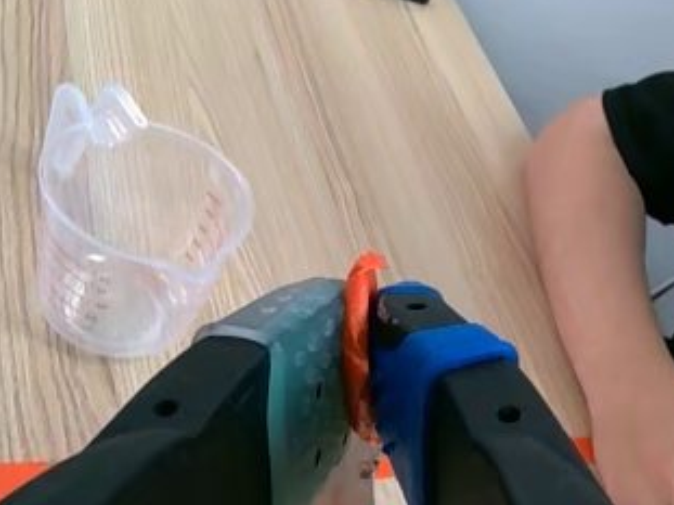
### Which has more distance from the camera: the clip at pixel <363, 332> or the point at <232, 282>?
the point at <232, 282>

### closest to cam between the point at <460, 191> and the point at <560, 11>?
the point at <460, 191>

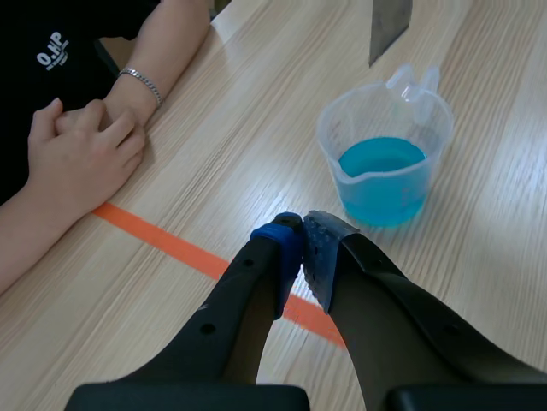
### Which has more distance from the camera: the point at <75, 50> or the point at <189, 300>?
the point at <75, 50>

### closest to cam between the point at <97, 332> and the point at <283, 14>?
the point at <97, 332>

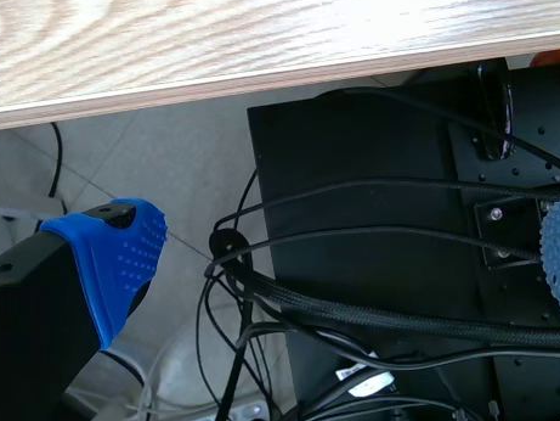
### Which has more distance from the camera: the point at <356, 403> or the point at <111, 65>?
the point at <356, 403>

### closest to cam between the point at <213, 405> and the point at <327, 142>?
the point at <327, 142>

